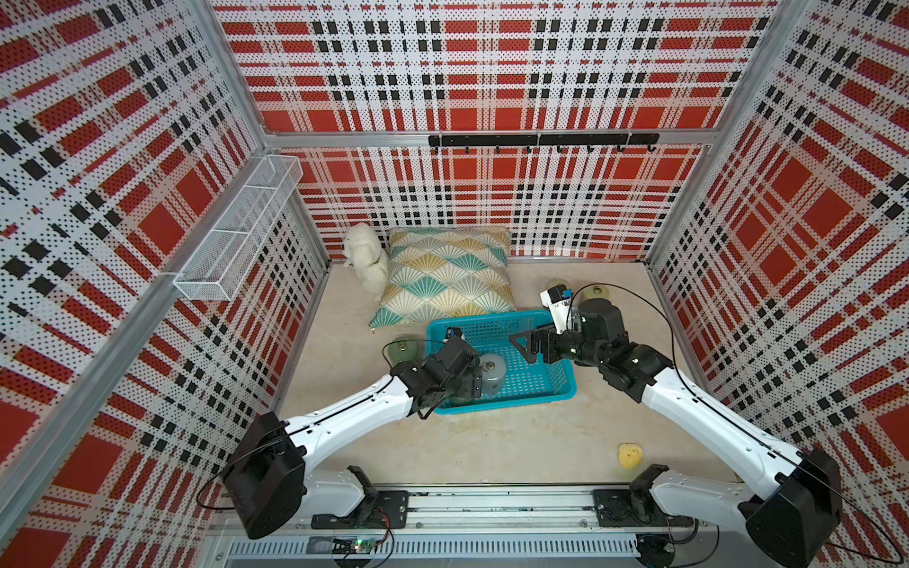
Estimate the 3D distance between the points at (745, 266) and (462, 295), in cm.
71.3
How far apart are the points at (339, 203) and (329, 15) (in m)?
0.500
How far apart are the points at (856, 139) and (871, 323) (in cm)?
32.0
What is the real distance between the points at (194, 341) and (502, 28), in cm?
91.5
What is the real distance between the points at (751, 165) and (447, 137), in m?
0.748
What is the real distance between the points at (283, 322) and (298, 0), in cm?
78.5
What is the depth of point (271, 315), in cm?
97.1
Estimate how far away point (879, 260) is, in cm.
57.3
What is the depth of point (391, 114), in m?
0.884
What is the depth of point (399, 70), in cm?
80.2
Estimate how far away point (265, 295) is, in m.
0.948
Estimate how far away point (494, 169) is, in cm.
101.4
